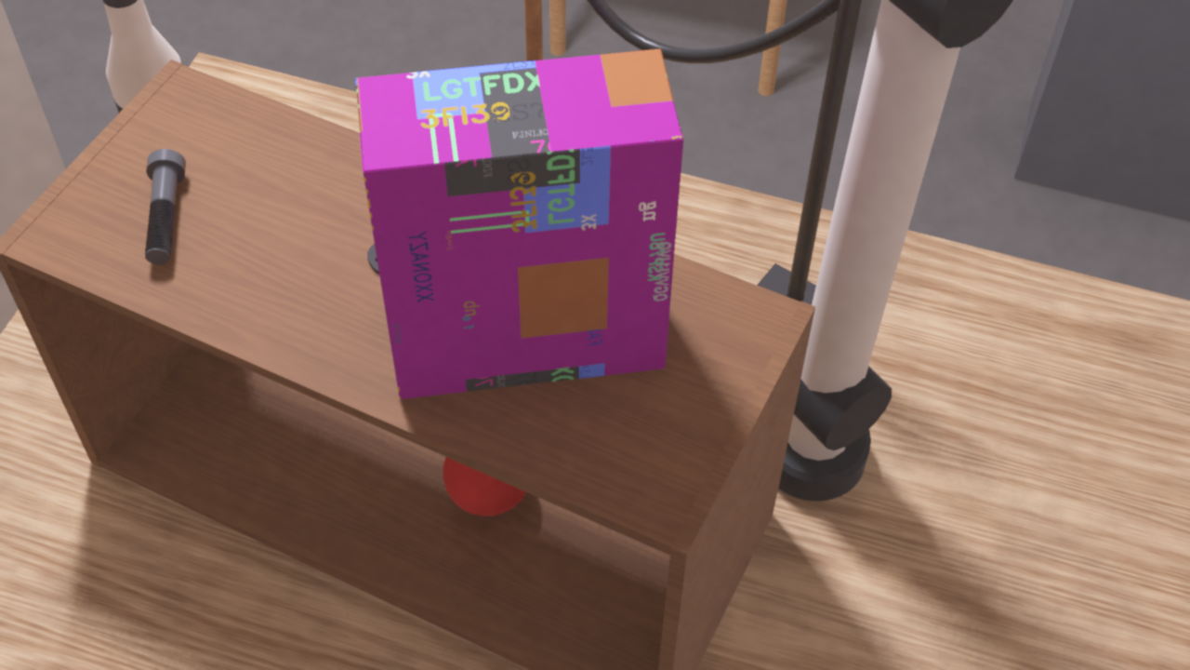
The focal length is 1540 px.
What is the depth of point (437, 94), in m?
0.794
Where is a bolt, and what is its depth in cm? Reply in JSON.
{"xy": [163, 202], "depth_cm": 98.8}
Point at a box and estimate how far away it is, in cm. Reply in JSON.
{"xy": [523, 219], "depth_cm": 80.7}
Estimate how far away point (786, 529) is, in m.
1.166
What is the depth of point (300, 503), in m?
1.163
